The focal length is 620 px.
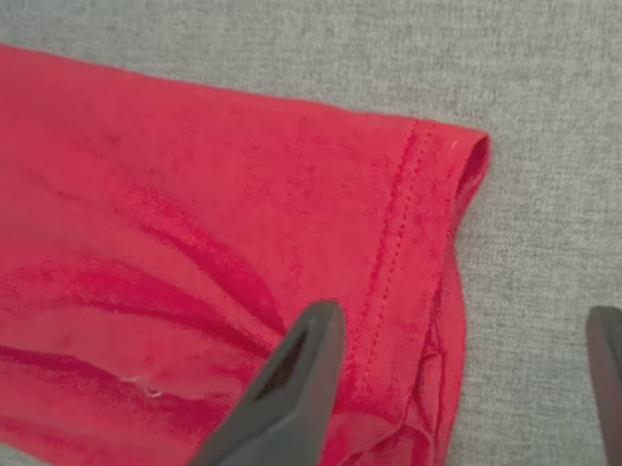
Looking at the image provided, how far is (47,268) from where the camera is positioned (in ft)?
0.698

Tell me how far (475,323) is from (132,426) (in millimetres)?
110

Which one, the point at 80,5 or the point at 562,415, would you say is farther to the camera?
the point at 80,5

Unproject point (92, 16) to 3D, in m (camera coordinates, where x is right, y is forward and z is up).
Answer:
(-0.070, 0.220, 0.070)

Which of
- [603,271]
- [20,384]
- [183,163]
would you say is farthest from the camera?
[20,384]

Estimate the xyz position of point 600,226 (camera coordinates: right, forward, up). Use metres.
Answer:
(0.074, 0.148, 0.002)

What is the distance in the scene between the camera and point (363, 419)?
0.160 metres

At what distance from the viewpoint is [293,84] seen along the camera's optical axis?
188 millimetres

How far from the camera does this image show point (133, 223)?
0.199 metres

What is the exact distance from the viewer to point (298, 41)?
188 mm

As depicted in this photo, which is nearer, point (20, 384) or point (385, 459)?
point (385, 459)

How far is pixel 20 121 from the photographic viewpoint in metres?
0.219

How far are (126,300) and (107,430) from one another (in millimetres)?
41

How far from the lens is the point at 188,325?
0.190 meters

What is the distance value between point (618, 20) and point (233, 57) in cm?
11.3

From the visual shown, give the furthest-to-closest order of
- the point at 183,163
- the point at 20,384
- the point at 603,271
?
the point at 20,384
the point at 183,163
the point at 603,271

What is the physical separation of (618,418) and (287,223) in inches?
4.33

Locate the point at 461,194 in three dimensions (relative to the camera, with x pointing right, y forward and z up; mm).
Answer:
(40, 159, 10)

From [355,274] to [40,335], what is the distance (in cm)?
10.7

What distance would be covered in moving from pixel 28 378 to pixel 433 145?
0.151 meters

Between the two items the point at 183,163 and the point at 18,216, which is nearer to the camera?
the point at 183,163

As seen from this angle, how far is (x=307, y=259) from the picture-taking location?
6.68 inches

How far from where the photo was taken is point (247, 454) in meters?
0.077
